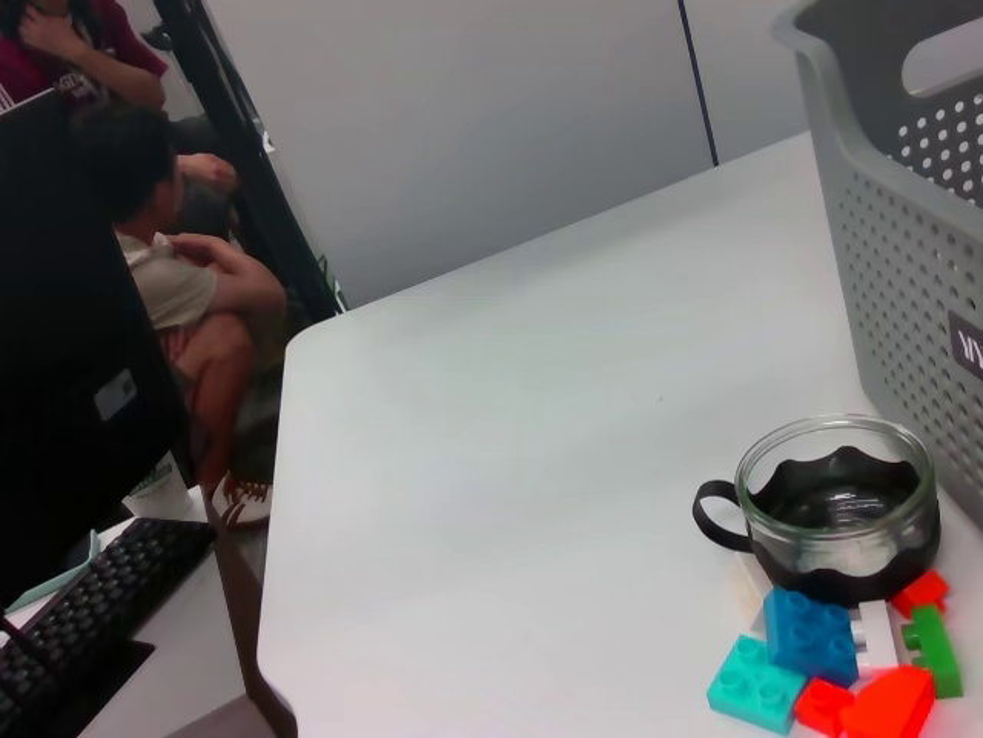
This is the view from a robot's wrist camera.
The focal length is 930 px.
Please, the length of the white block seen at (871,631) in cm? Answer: 2.7
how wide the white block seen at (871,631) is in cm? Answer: 1.4
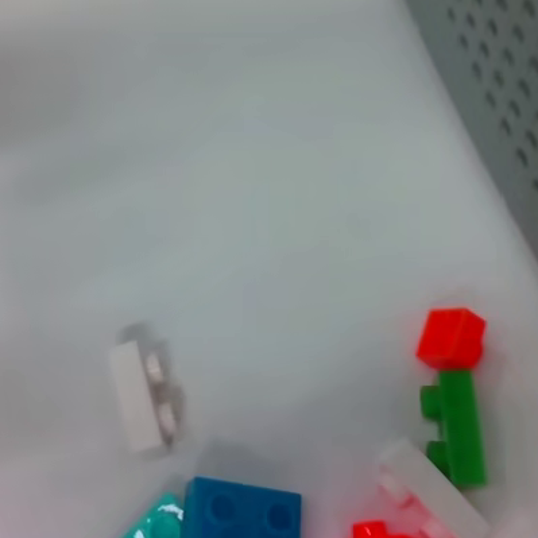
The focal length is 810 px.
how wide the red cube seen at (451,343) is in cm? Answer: 1.7
